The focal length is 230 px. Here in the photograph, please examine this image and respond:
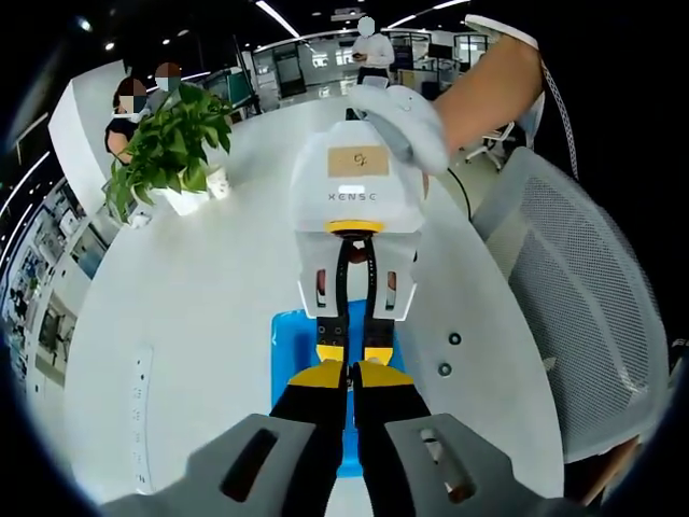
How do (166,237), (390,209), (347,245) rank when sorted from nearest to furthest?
(390,209) < (347,245) < (166,237)

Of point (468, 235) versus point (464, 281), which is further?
point (468, 235)

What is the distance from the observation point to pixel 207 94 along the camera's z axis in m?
0.351

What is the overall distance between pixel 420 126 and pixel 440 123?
16 millimetres

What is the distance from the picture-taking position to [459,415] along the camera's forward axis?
6.83 inches

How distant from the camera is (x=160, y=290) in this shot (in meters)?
0.339

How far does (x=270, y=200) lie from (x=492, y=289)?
1.473 ft

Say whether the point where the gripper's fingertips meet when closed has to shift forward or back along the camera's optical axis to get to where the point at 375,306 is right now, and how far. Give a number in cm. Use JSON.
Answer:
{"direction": "forward", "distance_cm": 3.7}

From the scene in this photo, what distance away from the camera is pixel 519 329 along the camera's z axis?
0.218m

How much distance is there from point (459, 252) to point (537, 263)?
0.132 meters

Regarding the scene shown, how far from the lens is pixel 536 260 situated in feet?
0.826

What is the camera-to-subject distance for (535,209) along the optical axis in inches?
9.80

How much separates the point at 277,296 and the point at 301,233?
0.174m

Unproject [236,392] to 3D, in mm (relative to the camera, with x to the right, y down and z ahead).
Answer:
(-135, 161, 216)

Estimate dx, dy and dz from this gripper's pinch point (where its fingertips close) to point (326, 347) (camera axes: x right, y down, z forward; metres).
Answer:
(-0.019, 0.006, 0.040)

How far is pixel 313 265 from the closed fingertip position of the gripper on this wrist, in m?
0.074

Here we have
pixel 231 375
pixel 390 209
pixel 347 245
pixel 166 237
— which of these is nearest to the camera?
pixel 390 209

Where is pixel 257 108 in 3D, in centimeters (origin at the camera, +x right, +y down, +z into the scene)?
(-69.0, -116.1, 136.5)

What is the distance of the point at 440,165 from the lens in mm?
91

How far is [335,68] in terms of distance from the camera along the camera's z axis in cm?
362.3

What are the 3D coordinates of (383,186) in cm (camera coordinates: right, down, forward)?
(1.4, -2.9, 8.6)

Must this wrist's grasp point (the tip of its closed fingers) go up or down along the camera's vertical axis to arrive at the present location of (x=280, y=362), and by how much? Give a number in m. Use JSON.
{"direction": "down", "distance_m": 0.044}

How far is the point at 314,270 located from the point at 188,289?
316mm

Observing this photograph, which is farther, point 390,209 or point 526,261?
point 526,261

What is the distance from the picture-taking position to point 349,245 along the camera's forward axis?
0.157 metres

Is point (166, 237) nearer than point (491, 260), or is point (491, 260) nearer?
point (491, 260)

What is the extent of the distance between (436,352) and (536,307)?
0.587 ft
